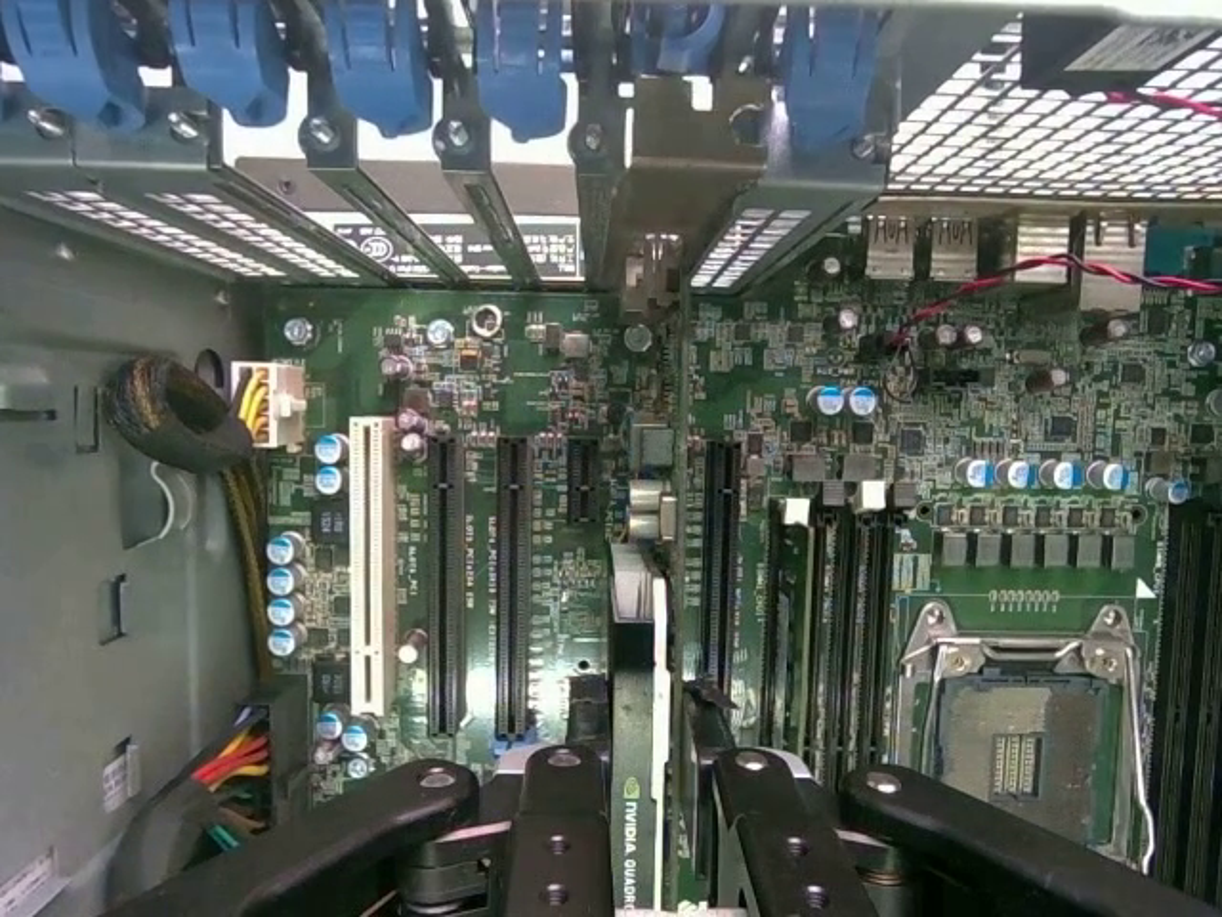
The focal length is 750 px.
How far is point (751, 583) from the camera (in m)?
0.228
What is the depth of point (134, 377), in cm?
16.1
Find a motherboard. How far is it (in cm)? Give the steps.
Location: (846, 524)
Opposite edges: (277, 610), (1162, 550)
Size in the image = √((1162 - 277)² + (610 - 550)²) = 887 px
Real size ≈ 26.9 cm
Depth = focal length × real size / size in the image = 750 × 26.9 / 887 = 22.7 cm
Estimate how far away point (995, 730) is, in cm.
23.1
